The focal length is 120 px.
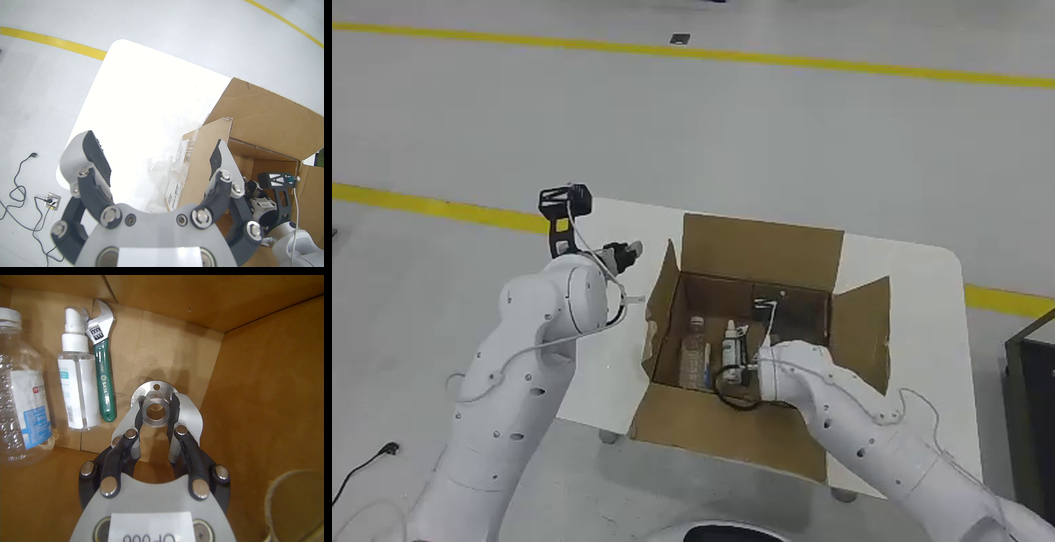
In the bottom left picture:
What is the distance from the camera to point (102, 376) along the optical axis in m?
0.16

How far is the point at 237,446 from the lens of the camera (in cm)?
10.0

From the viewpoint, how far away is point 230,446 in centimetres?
10.9

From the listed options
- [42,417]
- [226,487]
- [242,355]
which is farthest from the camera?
[42,417]

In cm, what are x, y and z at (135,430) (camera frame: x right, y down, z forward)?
(-1.6, 2.0, 8.9)

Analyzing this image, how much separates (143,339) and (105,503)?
17.2 cm

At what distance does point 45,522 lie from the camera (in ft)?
0.33

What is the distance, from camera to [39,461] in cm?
15.6

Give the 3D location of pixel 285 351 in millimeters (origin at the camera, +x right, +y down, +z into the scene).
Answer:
(86, -35, 73)

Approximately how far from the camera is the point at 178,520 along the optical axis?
46mm

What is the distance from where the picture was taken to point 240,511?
0.264 feet

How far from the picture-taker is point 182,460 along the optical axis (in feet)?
0.25

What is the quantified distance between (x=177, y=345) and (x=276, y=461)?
160 mm

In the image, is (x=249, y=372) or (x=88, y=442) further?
(x=88, y=442)

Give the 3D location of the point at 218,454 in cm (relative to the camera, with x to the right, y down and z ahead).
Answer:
(6.5, 5.3, 12.4)

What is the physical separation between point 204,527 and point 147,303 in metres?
0.18

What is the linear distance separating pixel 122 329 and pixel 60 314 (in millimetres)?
80

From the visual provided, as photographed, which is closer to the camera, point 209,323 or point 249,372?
point 249,372

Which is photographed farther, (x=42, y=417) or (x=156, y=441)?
(x=156, y=441)

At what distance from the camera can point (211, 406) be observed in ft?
0.52

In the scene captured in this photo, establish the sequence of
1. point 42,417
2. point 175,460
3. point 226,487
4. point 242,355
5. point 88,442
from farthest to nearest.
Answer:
point 88,442, point 42,417, point 242,355, point 175,460, point 226,487

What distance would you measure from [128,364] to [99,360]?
0.04 metres

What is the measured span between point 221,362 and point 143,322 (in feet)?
0.39
